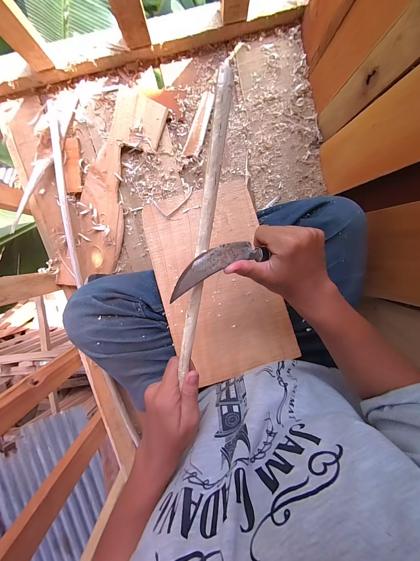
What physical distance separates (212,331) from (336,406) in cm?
21.3

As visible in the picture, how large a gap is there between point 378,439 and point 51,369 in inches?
23.05

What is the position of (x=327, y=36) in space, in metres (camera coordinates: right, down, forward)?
(0.217, -0.452, 0.415)

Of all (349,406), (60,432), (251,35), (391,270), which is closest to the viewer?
(349,406)

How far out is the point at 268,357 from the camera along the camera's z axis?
37.7 cm

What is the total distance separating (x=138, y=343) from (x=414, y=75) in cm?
53.9

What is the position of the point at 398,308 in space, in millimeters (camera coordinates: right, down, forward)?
(343, 50, 407)

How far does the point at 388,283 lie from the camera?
1.380 feet

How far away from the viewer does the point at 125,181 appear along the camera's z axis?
21.03 inches

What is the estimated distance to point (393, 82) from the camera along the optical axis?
12.53 inches

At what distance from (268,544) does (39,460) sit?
82.34 inches

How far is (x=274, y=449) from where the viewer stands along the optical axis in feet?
0.782

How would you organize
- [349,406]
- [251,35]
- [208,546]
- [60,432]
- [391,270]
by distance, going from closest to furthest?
[208,546]
[349,406]
[391,270]
[251,35]
[60,432]

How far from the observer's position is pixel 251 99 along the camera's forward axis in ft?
1.667

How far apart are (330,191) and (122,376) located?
22.78 inches

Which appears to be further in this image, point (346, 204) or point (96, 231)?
point (96, 231)

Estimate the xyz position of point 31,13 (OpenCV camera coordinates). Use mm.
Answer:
(-710, -1061, 892)

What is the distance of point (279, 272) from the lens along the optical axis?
0.801 ft

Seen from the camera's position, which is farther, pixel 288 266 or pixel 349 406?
pixel 349 406

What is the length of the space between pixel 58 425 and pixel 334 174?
81.07 inches

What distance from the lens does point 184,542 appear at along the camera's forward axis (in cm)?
18.6

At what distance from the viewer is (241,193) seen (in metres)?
0.401
